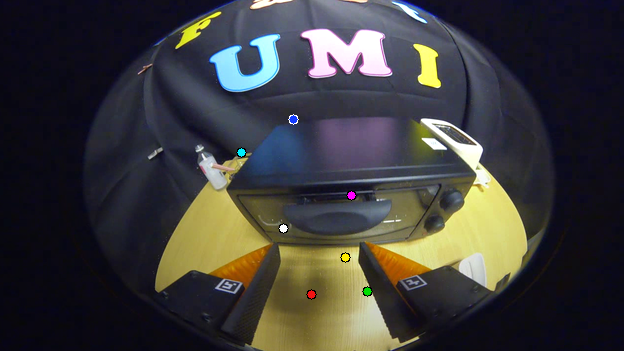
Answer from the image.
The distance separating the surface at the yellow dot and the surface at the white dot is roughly 13 centimeters.
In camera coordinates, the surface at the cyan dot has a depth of 80 centimeters.
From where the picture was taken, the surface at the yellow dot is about 25 centimeters away.
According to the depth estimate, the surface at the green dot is 18 centimeters from the camera.
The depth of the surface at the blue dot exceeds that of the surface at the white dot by 49 centimeters.
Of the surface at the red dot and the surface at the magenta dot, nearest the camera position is the surface at the magenta dot.
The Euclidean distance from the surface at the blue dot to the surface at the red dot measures 74 centimeters.
